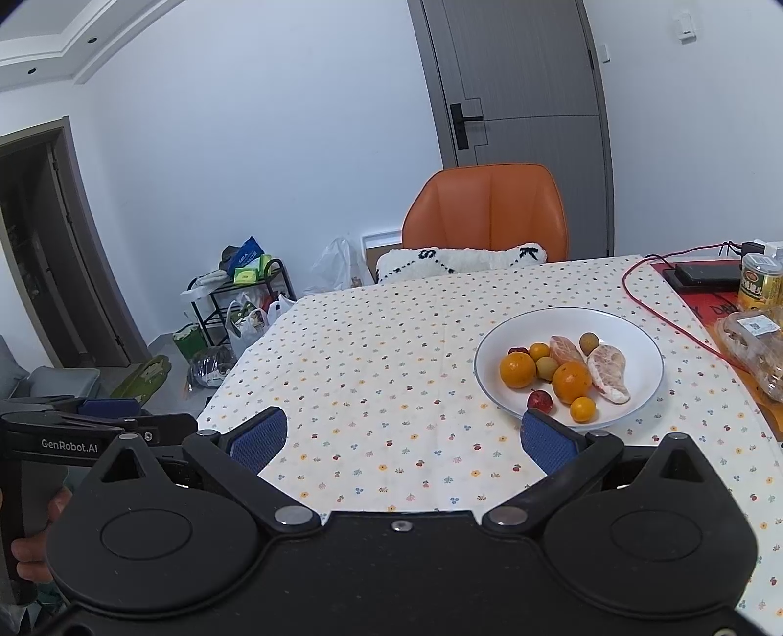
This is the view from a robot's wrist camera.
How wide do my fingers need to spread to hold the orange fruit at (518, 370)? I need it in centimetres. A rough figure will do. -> 4
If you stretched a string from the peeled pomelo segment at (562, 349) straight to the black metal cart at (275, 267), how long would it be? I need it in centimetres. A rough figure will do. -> 189
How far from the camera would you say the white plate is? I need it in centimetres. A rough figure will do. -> 32
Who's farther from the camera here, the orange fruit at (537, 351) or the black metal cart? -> black metal cart
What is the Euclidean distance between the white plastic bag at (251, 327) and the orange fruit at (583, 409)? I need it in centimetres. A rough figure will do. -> 171
